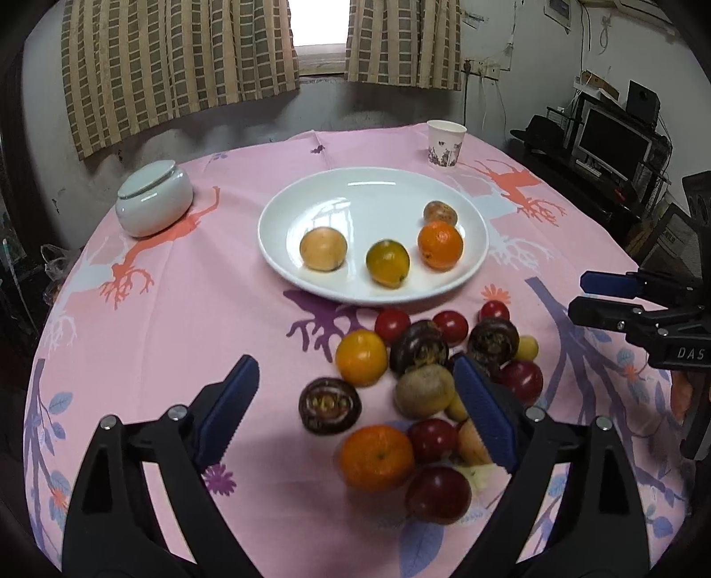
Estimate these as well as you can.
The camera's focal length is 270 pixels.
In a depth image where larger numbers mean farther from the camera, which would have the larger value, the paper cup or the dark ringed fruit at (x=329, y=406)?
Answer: the paper cup
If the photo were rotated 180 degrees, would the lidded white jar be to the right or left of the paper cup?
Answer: right
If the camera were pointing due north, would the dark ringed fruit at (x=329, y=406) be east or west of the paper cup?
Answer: west
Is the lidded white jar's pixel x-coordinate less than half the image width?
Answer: yes
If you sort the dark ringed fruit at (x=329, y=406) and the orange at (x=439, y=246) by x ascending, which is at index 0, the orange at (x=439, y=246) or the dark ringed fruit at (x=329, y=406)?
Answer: the dark ringed fruit
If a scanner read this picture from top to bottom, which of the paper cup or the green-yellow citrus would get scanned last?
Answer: the green-yellow citrus
